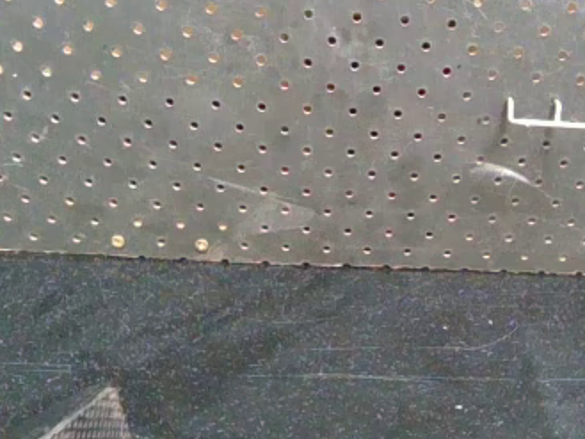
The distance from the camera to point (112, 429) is 10.4 cm.
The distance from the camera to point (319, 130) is 33.6 cm.
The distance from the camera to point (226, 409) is 28.6 cm.
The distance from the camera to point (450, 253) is 36.3 cm.
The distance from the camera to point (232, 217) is 36.9 cm.
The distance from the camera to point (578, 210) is 34.0 cm.
